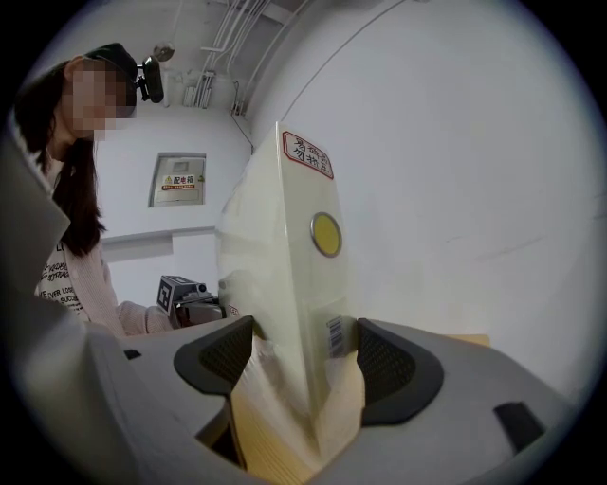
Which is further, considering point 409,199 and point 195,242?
point 195,242

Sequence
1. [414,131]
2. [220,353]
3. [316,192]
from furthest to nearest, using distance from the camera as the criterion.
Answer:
[414,131], [316,192], [220,353]

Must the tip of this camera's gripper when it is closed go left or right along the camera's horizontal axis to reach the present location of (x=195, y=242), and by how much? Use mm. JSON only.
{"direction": "left", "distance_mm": 734}

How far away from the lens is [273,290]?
9.6 centimetres

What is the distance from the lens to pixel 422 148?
1.019 ft

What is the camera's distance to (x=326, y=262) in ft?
0.314

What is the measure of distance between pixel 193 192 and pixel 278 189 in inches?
45.20

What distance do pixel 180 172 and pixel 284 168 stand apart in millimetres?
1217

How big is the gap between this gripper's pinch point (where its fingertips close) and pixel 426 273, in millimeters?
482

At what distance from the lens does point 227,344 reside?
71 mm

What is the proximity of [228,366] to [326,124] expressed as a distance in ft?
2.628

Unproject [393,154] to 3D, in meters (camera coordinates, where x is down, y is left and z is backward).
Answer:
(-0.297, -0.290, -0.385)

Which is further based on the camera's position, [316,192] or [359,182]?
[359,182]

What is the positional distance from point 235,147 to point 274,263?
4.873 feet

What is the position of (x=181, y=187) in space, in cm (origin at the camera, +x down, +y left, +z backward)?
(-40.7, 87.7, -78.7)

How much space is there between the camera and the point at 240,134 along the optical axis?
112.4 centimetres

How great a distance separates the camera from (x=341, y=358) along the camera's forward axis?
0.297ft

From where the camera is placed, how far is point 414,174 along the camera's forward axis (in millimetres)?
352

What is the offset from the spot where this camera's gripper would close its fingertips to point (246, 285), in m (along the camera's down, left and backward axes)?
(-0.016, 0.046, -0.014)

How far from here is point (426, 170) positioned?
324 millimetres

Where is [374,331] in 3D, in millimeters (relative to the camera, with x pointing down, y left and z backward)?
(57, -45, -81)

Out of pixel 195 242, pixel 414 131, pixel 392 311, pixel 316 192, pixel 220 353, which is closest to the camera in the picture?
pixel 220 353

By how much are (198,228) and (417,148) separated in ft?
3.989

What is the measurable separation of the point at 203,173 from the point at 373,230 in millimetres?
1220

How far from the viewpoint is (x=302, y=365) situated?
0.256ft

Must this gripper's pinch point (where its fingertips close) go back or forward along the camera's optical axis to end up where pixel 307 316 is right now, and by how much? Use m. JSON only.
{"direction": "back", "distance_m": 0.022}
